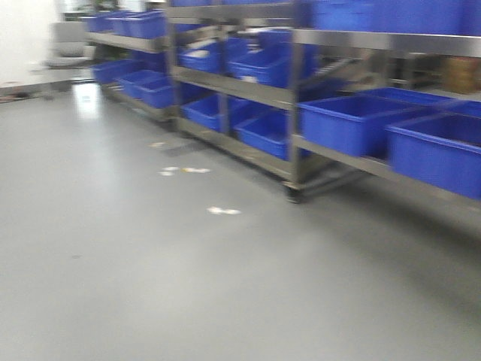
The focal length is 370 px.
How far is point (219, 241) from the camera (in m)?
1.734
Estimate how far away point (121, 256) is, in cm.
162.1
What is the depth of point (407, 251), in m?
1.574
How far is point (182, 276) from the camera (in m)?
1.494
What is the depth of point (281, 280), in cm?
143.6
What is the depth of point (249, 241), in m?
1.717
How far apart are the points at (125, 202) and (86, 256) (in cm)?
48.3
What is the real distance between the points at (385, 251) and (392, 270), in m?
0.133
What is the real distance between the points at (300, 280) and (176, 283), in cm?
48.6
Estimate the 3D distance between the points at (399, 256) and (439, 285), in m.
0.198
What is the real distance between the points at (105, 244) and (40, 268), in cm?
28.2
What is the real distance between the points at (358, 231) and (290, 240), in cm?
34.7
